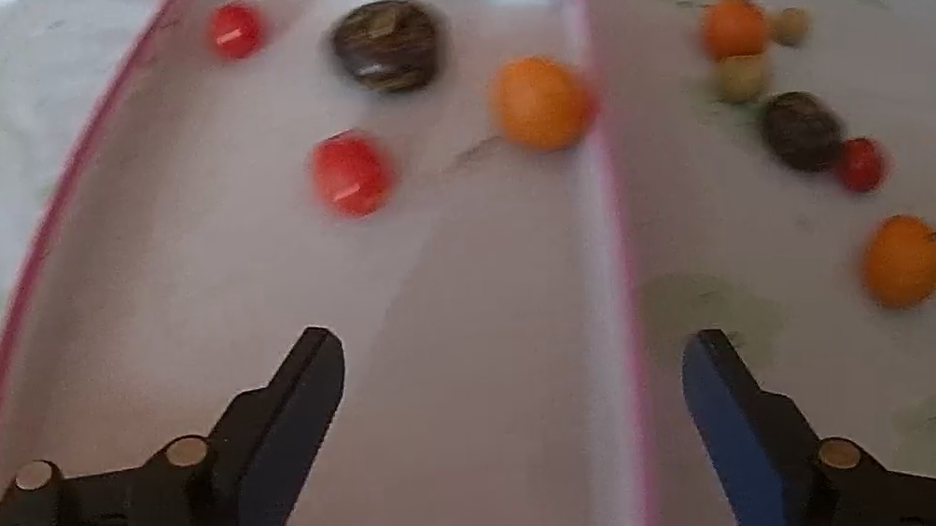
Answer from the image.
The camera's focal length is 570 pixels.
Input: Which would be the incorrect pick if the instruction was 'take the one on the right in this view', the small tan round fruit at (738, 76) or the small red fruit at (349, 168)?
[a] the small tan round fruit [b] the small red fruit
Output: [b] the small red fruit
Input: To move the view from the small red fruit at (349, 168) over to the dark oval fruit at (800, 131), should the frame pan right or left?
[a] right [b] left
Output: [a] right
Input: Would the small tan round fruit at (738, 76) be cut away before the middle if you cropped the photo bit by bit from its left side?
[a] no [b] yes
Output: [a] no
